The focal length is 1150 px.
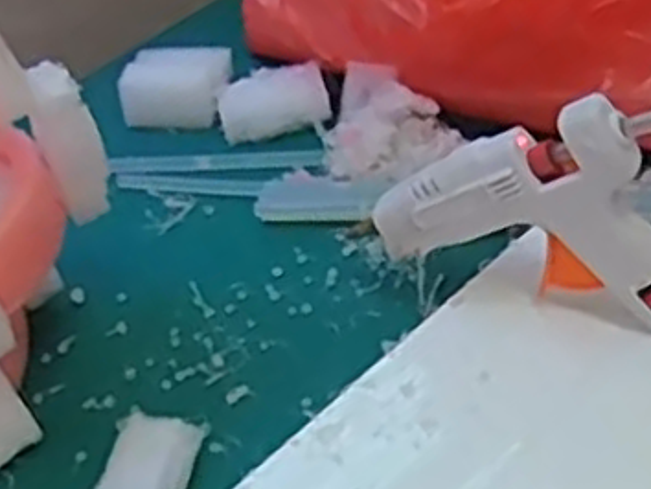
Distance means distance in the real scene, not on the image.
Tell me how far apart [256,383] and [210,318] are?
0.157 feet

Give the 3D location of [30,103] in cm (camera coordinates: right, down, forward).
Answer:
(-11.3, -5.4, 44.6)

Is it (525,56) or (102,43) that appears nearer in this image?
(525,56)

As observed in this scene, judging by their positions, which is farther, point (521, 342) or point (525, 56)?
point (525, 56)

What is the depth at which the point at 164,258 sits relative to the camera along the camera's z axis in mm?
569

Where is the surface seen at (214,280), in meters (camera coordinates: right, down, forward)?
(-0.053, 0.017, 0.554)

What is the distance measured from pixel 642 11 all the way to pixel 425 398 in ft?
0.724

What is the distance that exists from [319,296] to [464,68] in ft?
0.453

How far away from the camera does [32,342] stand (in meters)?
0.530

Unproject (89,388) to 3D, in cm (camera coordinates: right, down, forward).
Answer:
(-10.3, 6.3, 51.1)

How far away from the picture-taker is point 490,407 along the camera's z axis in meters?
0.463

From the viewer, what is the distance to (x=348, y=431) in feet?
1.515

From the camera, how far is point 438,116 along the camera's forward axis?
0.580 m

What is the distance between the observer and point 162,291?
0.552 meters

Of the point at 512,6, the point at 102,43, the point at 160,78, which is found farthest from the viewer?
the point at 102,43

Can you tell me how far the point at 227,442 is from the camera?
0.475 metres

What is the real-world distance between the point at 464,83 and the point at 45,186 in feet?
0.705

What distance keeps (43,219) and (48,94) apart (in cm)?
5.7

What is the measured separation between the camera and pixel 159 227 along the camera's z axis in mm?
587

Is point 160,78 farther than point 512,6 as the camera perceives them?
Yes

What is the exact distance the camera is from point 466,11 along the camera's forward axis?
1.730 ft

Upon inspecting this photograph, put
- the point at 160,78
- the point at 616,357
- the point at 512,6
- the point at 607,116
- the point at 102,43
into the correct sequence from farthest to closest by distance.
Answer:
the point at 102,43, the point at 160,78, the point at 512,6, the point at 616,357, the point at 607,116

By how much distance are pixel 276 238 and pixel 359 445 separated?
0.476ft
